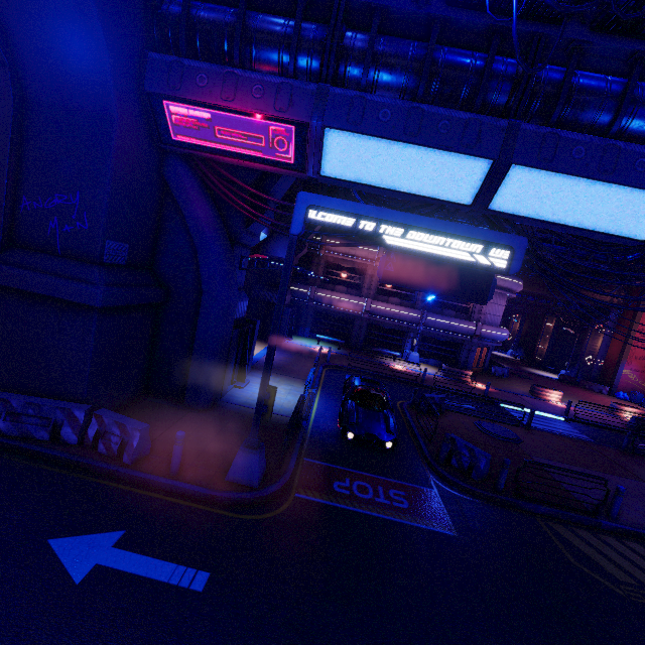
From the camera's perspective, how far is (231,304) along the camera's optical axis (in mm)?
11453

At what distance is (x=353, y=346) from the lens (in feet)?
97.5

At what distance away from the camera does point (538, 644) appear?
582 cm

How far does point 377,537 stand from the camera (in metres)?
7.53

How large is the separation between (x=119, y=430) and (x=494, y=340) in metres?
29.2

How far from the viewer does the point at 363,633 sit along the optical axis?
17.6 ft

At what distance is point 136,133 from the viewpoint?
9.09 metres

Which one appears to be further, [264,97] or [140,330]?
[140,330]

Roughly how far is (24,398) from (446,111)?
13.0 metres

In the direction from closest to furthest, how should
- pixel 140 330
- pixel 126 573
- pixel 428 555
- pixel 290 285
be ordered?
pixel 126 573 < pixel 428 555 < pixel 140 330 < pixel 290 285

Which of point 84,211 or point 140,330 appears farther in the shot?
point 140,330

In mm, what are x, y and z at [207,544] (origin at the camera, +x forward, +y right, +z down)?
(6371, -2280, 4390)

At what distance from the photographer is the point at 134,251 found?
398 inches

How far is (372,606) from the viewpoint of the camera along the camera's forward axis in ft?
19.2

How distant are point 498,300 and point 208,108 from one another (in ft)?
91.6

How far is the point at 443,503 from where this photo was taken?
941 cm

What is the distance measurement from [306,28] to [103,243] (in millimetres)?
7895

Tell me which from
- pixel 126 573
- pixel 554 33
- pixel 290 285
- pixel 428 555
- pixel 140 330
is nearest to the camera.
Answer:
pixel 126 573

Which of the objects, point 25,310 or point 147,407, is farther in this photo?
point 147,407

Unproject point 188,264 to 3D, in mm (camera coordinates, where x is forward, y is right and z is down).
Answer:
(11141, -4613, -2002)

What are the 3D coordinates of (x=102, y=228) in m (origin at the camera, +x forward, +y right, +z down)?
(8.69, -5.93, -2.54)

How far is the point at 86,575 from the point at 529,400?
88.6 ft

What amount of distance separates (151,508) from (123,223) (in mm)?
7598
